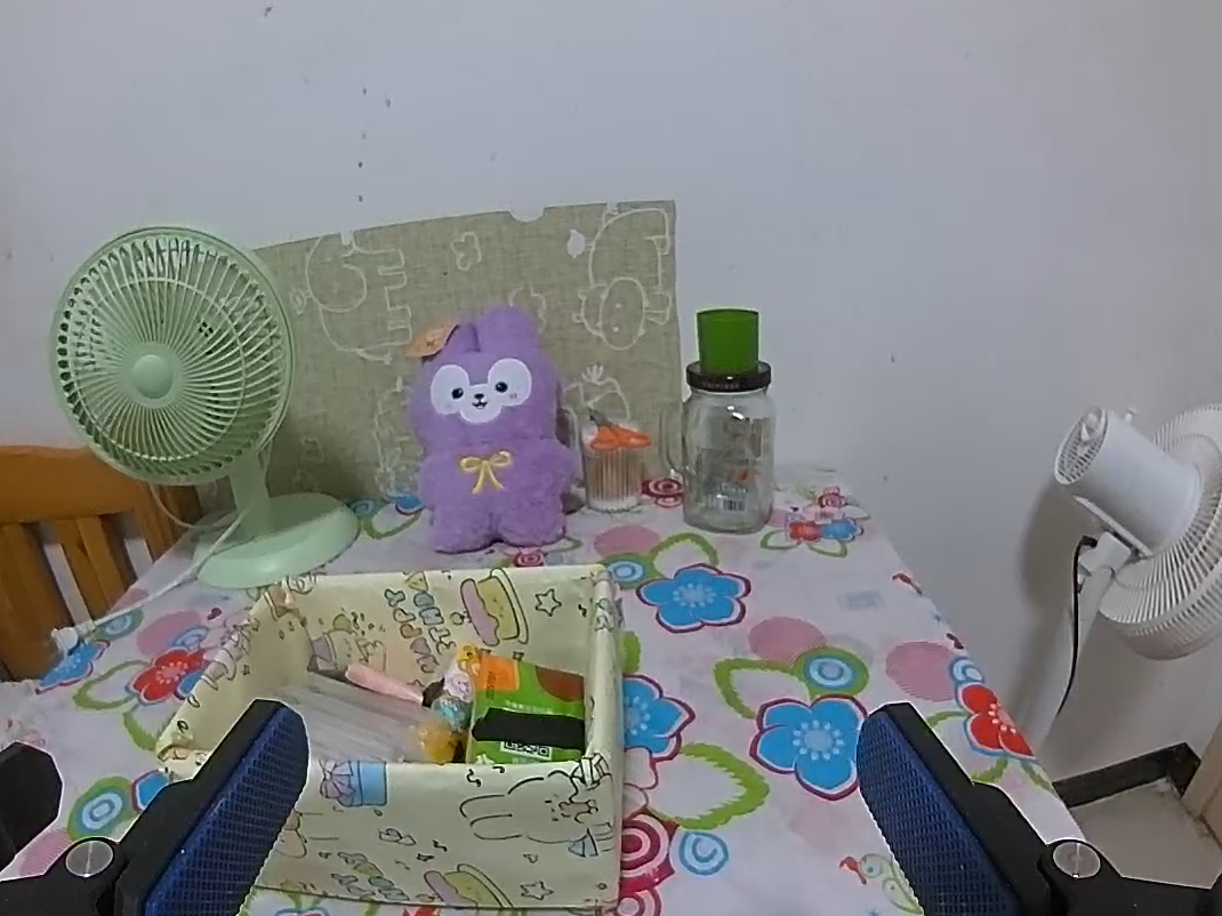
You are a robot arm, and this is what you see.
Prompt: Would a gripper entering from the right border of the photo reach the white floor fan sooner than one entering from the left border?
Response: yes

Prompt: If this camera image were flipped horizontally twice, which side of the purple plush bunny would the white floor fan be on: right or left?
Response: right

